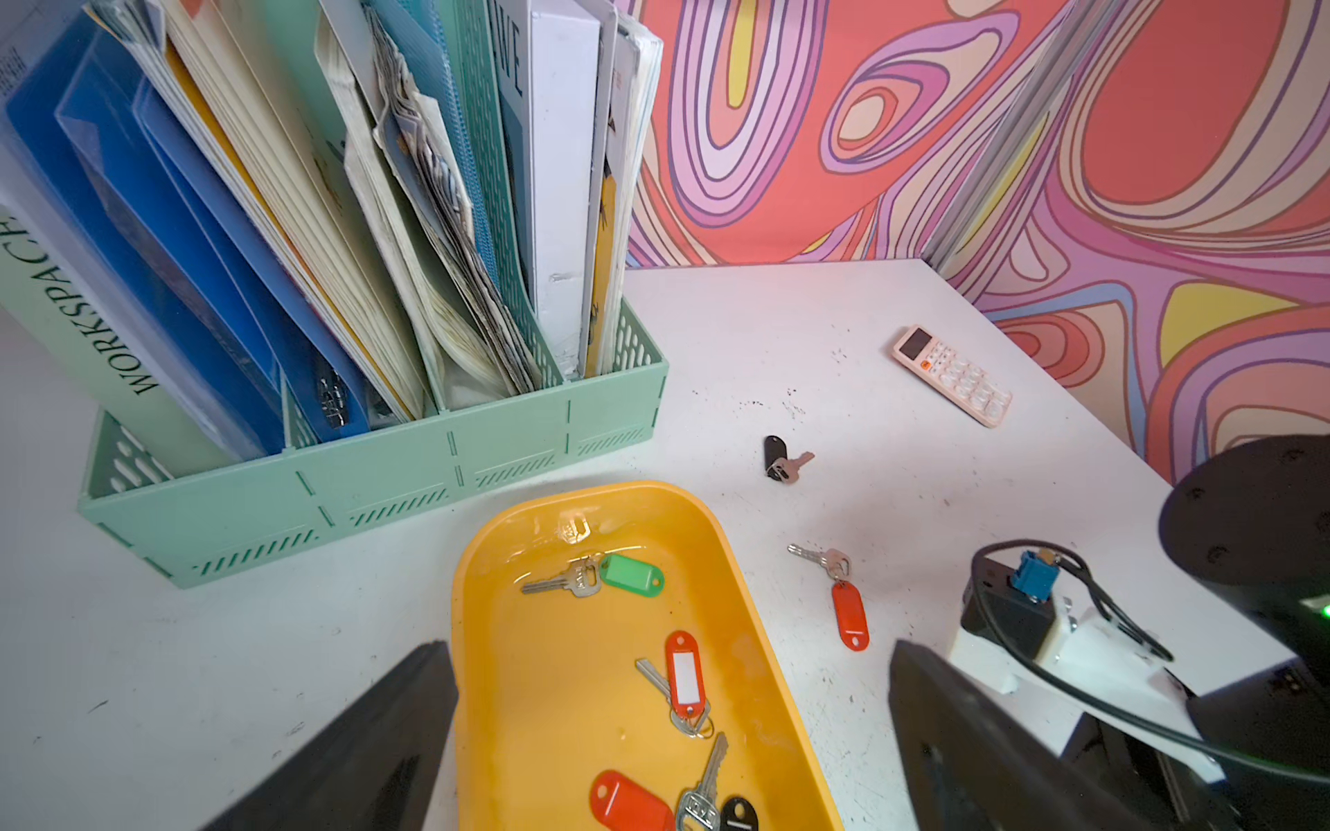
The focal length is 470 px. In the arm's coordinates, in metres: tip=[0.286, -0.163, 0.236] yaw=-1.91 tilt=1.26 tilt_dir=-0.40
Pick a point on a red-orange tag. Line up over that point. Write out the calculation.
Red-orange tag: pixel (852, 621)
Going straight down, the gripper lands at: (587, 814)
Gap right in the image ≈ 0.186 m
Gap up in the image ≈ 0.109 m
Image right, in the arm's axes = (cos(yaw), sin(yaw)) = (cos(-1.91), sin(-1.91)) = (-0.333, -0.943)
Image up, in the arm's axes = (-sin(yaw), cos(yaw)) = (0.943, -0.333)
Move = gap right * image right + gap up * image up = 0.186 * (-0.333, -0.943) + 0.109 * (0.943, -0.333) = (0.041, -0.212) m
Target = tip + move = (0.286, -0.163) + (0.041, -0.212) = (0.327, -0.375) m
Length of the move = sqrt(0.041^2 + (-0.212)^2) = 0.216 m
Lined up before the move (within 0.02 m)? 0.216 >= 0.02, so no
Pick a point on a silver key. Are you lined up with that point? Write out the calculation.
Silver key: pixel (699, 800)
Going straight down, the gripper lands at: (587, 814)
Gap right in the image ≈ 0.062 m
Gap up in the image ≈ 0.007 m
Image right, in the arm's axes = (cos(yaw), sin(yaw)) = (cos(-1.91), sin(-1.91)) = (-0.333, -0.943)
Image up, in the arm's axes = (-sin(yaw), cos(yaw)) = (0.943, -0.333)
Move = gap right * image right + gap up * image up = 0.062 * (-0.333, -0.943) + 0.007 * (0.943, -0.333) = (-0.014, -0.061) m
Target = tip + move = (0.286, -0.163) + (-0.014, -0.061) = (0.272, -0.224) m
Length of the move = sqrt((-0.014)^2 + (-0.061)^2) = 0.063 m
Lined up (within 0.02 m)? 0.063 >= 0.02, so no
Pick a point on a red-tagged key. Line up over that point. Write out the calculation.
Red-tagged key: pixel (681, 647)
Going straight down, the gripper lands at: (587, 814)
Gap right in the image ≈ 0.053 m
Gap up in the image ≈ 0.083 m
Image right, in the arm's axes = (cos(yaw), sin(yaw)) = (cos(-1.91), sin(-1.91)) = (-0.333, -0.943)
Image up, in the arm's axes = (-sin(yaw), cos(yaw)) = (0.943, -0.333)
Move = gap right * image right + gap up * image up = 0.053 * (-0.333, -0.943) + 0.083 * (0.943, -0.333) = (0.061, -0.078) m
Target = tip + move = (0.286, -0.163) + (0.061, -0.078) = (0.347, -0.241) m
Length of the move = sqrt(0.061^2 + (-0.078)^2) = 0.099 m
Lined up before the move (within 0.02 m)? 0.099 >= 0.02, so no
